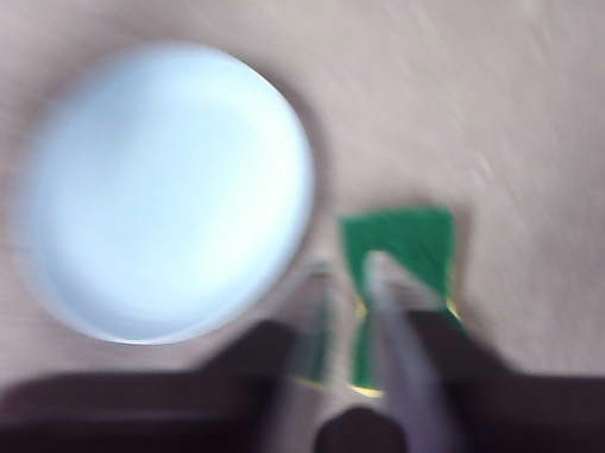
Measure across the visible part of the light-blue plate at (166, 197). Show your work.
Physical size ≈ 19.8 cm
Edges: (52, 310), (270, 85)
Size in the image = √((270 - 52)² + (310 - 85)²) = 313 px
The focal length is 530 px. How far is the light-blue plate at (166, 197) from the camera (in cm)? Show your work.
Depth = focal length · physical size / size in the image = 530 · 19.8 / 313 = 33.5 cm
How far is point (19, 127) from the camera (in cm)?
41.9
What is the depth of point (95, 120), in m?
0.394
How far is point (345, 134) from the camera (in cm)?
37.4
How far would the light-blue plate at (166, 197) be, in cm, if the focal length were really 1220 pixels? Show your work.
Depth = focal length · physical size / size in the image = 1220 · 19.8 / 313 = 77.2 cm
